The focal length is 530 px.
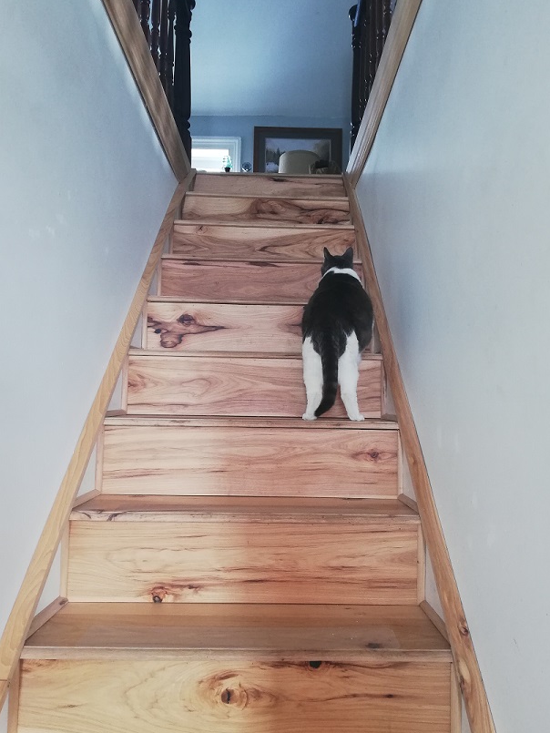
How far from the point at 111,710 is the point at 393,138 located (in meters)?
1.74

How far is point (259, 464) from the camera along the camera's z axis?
1334mm

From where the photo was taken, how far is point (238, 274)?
6.64ft

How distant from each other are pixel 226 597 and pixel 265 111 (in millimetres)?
4860

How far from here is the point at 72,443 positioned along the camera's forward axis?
1238mm

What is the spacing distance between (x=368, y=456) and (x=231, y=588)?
0.48 metres

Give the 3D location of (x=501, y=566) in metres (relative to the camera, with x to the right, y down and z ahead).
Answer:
(0.34, 0.30, 0.79)

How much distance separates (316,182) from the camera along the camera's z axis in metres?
2.86

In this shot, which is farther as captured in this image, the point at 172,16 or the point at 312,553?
the point at 172,16

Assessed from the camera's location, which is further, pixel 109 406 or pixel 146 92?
pixel 146 92

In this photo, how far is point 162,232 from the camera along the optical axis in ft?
7.02

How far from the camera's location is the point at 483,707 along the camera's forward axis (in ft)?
2.71

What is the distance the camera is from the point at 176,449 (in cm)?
134

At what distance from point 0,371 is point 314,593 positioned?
0.76 meters

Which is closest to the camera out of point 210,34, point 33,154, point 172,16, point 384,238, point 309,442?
point 33,154

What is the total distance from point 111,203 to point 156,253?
486 millimetres

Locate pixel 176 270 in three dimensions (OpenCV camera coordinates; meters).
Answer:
(-0.38, -0.37, 2.04)

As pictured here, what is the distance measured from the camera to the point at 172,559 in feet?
3.66

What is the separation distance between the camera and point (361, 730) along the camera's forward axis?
0.90 meters

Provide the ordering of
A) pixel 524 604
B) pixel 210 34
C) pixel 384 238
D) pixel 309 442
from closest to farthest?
pixel 524 604
pixel 309 442
pixel 384 238
pixel 210 34

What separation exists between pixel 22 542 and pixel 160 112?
1.78 meters

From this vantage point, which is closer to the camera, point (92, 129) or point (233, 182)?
point (92, 129)

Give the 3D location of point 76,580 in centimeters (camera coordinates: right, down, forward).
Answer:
(-42, 45, 111)
